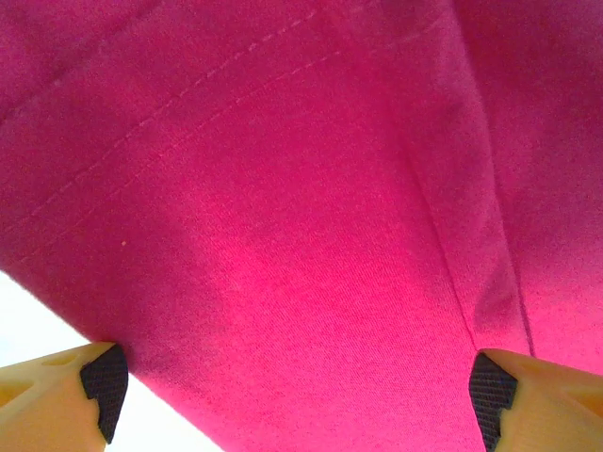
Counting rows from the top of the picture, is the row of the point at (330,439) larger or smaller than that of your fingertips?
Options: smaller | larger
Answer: larger
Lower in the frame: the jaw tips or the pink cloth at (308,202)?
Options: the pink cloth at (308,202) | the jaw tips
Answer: the jaw tips
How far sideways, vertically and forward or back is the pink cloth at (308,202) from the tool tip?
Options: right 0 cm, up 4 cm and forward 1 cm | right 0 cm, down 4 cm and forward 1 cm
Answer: right 0 cm, up 4 cm and forward 1 cm
